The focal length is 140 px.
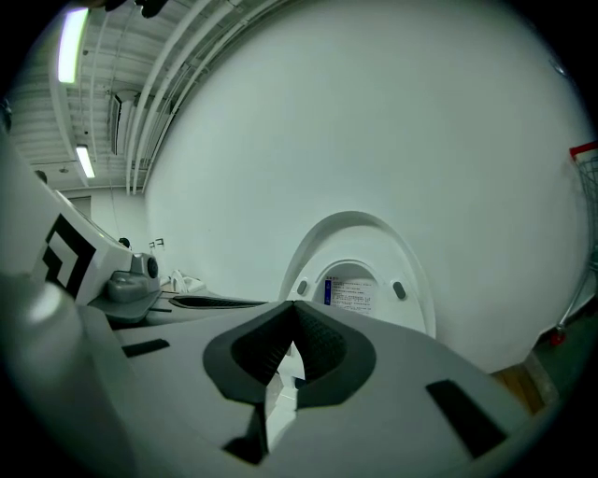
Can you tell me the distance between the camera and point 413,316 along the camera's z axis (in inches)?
10.62

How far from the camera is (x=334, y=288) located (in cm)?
38.5

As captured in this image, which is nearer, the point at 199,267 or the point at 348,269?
the point at 348,269

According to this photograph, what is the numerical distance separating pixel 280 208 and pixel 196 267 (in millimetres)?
879

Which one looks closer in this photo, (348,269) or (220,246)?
(348,269)

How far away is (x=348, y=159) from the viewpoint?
0.380 metres

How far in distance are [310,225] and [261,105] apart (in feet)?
2.052

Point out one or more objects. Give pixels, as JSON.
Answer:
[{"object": "seat", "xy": [302, 272]}]

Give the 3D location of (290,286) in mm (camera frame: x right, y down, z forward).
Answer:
(-23, 158, 414)

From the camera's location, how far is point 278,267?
0.555 metres

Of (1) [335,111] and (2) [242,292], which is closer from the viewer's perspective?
(1) [335,111]

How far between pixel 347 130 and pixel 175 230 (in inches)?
56.79

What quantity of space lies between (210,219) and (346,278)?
0.783 metres

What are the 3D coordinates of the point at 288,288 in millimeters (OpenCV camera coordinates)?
(-29, 166, 410)

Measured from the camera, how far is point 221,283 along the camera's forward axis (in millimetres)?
783

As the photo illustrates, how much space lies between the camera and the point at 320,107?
1.312 ft

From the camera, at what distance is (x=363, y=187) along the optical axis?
37.0 centimetres

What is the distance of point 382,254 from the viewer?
0.336 meters
